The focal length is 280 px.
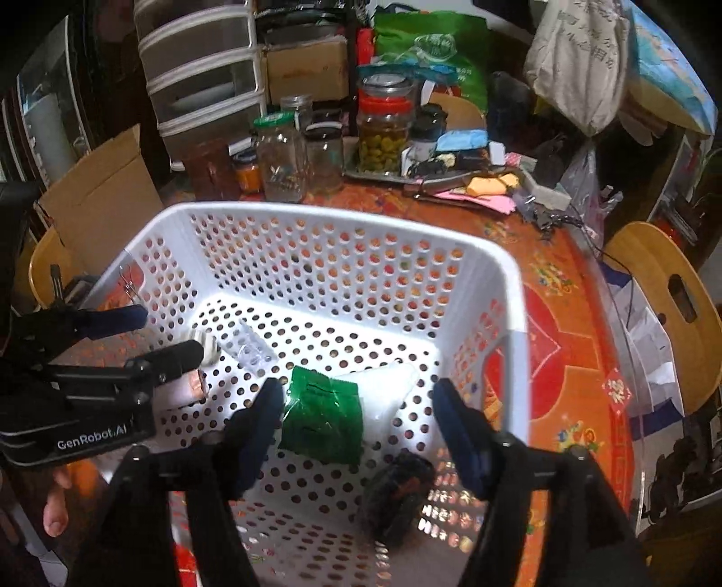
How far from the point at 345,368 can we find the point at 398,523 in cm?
13.7

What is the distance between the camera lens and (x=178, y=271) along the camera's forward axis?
0.241 metres

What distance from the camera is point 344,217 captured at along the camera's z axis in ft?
0.603

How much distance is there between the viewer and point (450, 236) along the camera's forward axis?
0.169 metres

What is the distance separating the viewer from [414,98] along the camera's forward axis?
0.365 meters

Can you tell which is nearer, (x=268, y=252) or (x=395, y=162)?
(x=268, y=252)

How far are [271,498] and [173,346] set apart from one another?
5.34 inches

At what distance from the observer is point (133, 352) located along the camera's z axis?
19.7 cm

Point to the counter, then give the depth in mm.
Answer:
[563,325], 267 mm

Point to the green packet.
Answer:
(323,420)

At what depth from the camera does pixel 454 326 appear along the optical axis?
0.710 ft

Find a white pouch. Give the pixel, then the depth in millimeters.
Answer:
(387,398), 202 millimeters

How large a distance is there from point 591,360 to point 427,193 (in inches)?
12.99

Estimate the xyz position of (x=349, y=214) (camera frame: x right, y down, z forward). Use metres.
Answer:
(-0.005, -0.066, 0.183)

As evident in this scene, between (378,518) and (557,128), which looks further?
(557,128)

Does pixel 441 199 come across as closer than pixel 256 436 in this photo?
No

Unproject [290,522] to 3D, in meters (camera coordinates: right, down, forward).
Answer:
(-0.046, 0.145, 0.145)

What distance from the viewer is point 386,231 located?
18.3 centimetres

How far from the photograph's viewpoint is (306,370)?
0.206 meters

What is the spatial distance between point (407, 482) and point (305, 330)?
165mm
